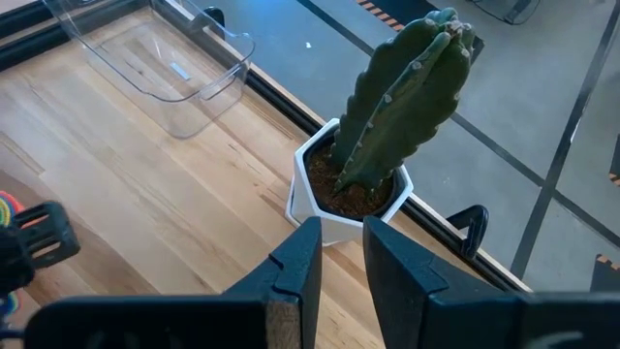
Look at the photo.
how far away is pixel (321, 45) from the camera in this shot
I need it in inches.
About 74.7 in
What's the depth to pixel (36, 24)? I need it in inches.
About 19.1 in
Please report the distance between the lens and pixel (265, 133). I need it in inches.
About 20.4 in
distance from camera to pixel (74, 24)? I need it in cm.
About 50.1 cm
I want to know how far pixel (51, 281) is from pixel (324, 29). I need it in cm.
About 194.3 cm
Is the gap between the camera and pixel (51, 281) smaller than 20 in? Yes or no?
Yes
